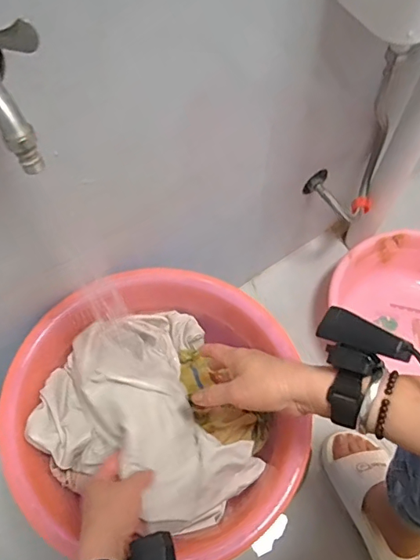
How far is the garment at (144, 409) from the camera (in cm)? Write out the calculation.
Opposite edges: (93, 322), (188, 532)
Actual span ≈ 26.5 cm
Span in pixels = sqrt((188 - 93)^2 + (532 - 322)^2) = 230 px
Focal length ≈ 490 px
Depth = focal length * actual span / span in pixels = 490 * 26.5 / 230 = 56.5 cm
